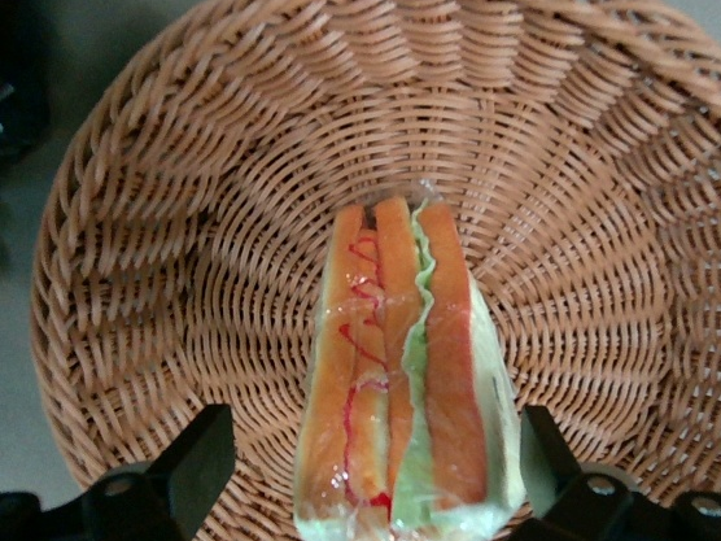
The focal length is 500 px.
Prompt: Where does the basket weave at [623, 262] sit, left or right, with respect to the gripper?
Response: Looks like right.

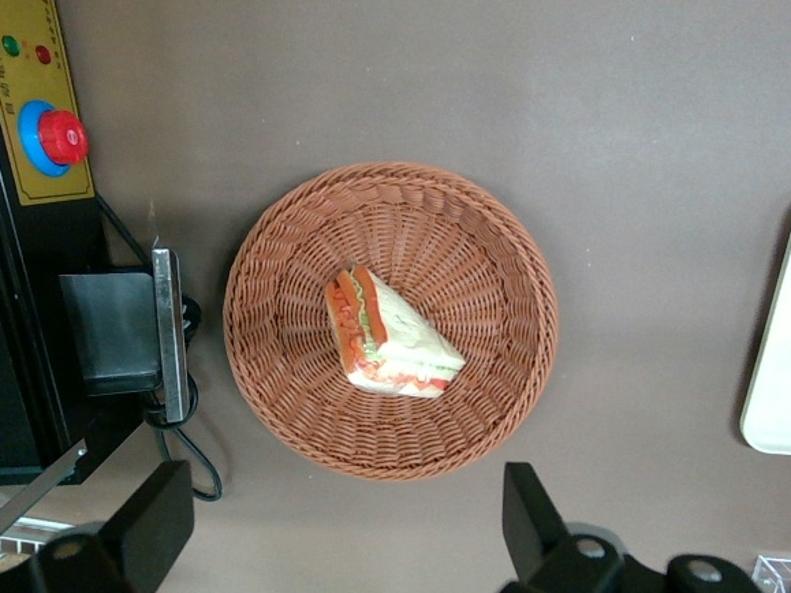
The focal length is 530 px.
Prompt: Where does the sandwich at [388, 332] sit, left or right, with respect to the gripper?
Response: Looks like right.

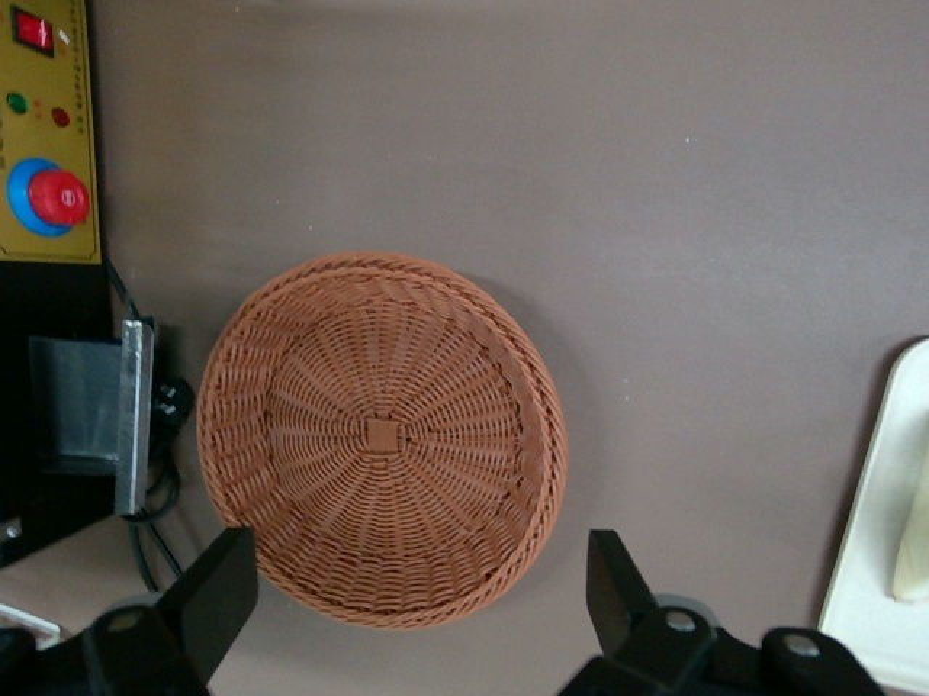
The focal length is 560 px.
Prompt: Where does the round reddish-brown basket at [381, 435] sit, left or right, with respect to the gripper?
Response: Looks like left.

